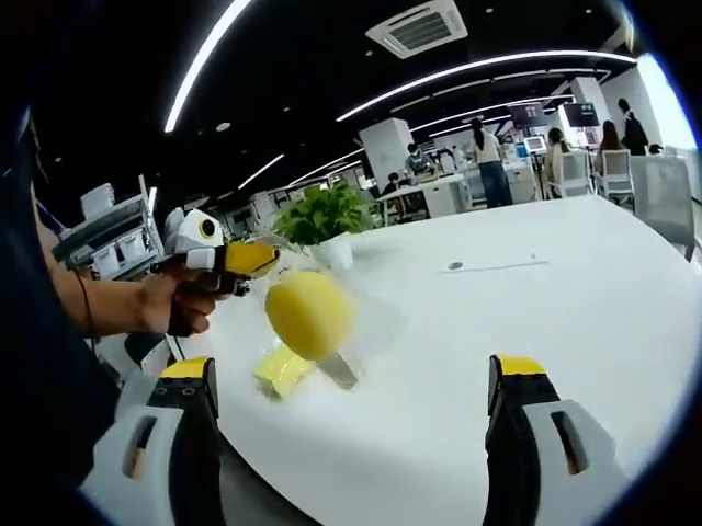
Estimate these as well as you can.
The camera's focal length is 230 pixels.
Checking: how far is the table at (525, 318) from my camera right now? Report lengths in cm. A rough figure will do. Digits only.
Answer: 29
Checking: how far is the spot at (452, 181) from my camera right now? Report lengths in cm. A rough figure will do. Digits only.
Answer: 281
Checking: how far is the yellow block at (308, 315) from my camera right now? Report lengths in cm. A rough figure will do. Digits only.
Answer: 17
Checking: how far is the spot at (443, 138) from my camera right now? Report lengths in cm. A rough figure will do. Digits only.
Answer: 598
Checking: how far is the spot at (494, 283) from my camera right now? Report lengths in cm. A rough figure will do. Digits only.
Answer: 42
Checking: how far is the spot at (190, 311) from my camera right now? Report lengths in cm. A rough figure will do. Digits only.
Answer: 23
